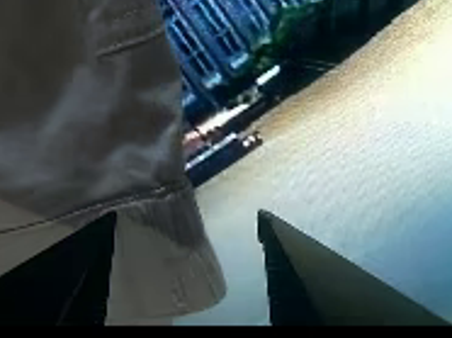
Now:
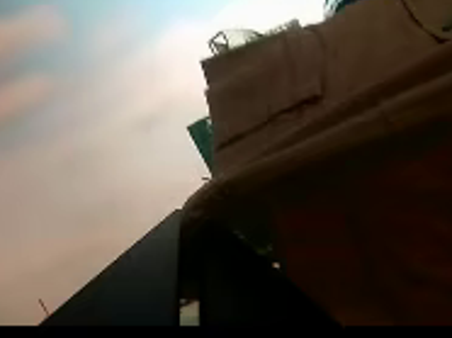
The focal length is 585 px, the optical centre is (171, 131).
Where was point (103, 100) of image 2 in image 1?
out of view
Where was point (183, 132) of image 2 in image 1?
out of view
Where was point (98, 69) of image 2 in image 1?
out of view
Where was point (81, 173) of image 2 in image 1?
out of view
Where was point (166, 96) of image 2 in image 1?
out of view
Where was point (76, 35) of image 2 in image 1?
out of view
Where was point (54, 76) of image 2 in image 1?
out of view
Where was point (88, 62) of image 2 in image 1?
out of view
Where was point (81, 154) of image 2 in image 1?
out of view
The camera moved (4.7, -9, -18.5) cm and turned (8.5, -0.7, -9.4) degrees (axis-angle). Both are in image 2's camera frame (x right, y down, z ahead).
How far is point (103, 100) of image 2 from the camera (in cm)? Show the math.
Same point in image 1: out of view, so can't triangulate
Depth ≈ 33.0 cm
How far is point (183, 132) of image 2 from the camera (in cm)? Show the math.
Same point in image 1: out of view, so can't triangulate
Depth ≈ 32.6 cm
